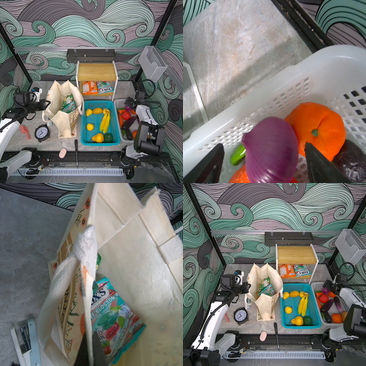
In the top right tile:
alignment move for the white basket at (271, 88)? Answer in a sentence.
Shift it 10 millimetres right and 40 millimetres up.
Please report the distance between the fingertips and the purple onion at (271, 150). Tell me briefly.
10 millimetres from the fingertips.
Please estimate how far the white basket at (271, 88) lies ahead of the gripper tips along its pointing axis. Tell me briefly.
About 36 millimetres along the axis.
